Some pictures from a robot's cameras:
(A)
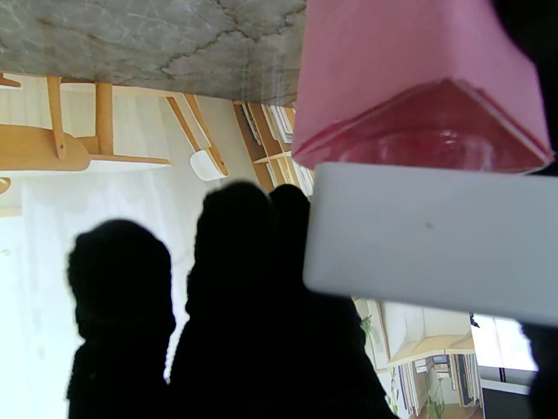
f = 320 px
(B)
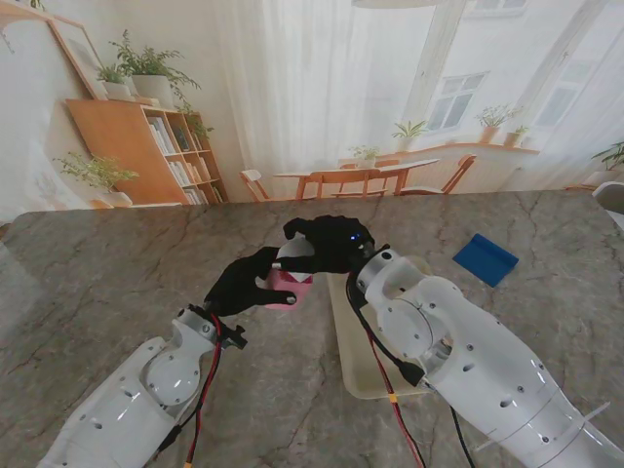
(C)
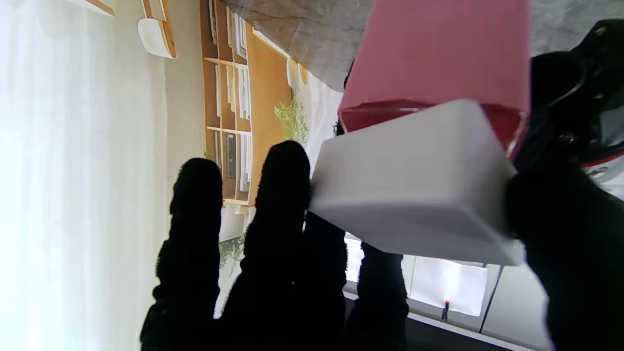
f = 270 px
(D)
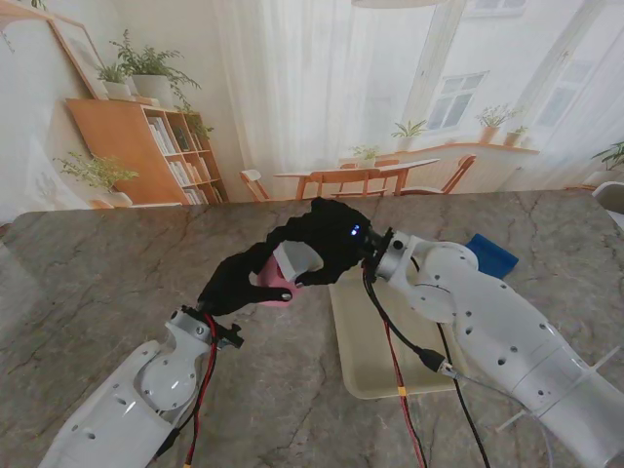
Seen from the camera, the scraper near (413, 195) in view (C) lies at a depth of 2.5 in.
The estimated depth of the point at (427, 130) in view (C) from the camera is 2.6 in.
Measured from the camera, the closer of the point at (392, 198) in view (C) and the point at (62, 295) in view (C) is the point at (392, 198) in view (C).
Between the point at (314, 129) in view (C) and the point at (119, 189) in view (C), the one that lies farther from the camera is the point at (314, 129) in view (C).
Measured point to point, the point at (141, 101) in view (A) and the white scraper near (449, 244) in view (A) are 18.0 in apart.
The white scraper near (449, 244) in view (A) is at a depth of 2.7 in.
